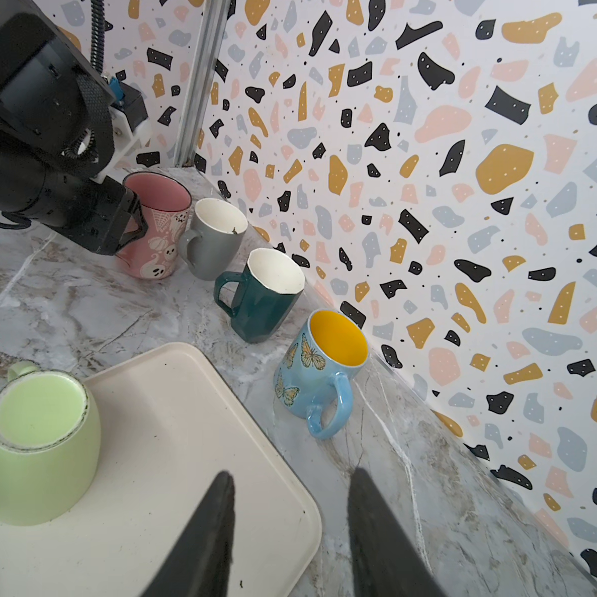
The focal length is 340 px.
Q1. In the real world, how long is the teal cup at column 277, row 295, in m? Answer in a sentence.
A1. The maximum extent of the teal cup at column 277, row 295 is roughly 0.117 m.

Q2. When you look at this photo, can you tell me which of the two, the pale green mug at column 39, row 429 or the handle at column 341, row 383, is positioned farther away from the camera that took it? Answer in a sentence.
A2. Given the pale green mug at column 39, row 429 and the handle at column 341, row 383, the farther one from the lens is the handle.

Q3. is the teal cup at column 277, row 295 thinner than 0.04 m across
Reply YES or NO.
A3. NO

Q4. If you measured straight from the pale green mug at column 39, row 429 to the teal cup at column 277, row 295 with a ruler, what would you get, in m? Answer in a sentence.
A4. The distance of the pale green mug at column 39, row 429 from the teal cup at column 277, row 295 is about 0.262 m.

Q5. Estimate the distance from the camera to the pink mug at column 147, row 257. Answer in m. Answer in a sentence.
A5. Measured from the camera, the pink mug at column 147, row 257 is 0.461 m away.

